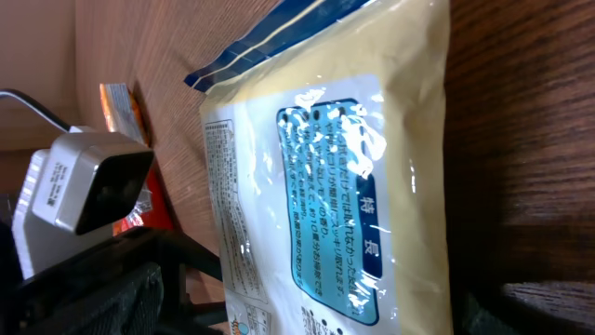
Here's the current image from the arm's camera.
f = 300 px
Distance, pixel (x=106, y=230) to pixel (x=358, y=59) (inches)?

Looks like 7 in.

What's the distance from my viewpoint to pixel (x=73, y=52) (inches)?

That's 25 in.

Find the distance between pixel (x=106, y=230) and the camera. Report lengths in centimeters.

It's 18 cm away.

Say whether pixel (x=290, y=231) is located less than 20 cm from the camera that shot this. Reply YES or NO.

YES

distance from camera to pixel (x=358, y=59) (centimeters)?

8 cm or so.

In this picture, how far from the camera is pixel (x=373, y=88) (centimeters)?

Approximately 8 cm.

